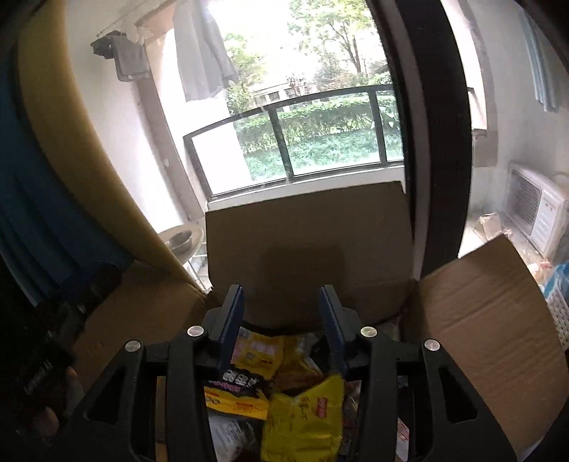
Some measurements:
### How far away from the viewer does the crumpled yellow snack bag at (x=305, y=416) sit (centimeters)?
about 13.8 centimeters

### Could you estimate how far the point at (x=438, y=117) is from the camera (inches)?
about 6.0 inches

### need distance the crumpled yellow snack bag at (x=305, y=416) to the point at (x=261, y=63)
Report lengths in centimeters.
about 178.1 centimeters

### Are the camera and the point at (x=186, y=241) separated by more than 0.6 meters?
yes

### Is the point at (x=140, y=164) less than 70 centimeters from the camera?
no

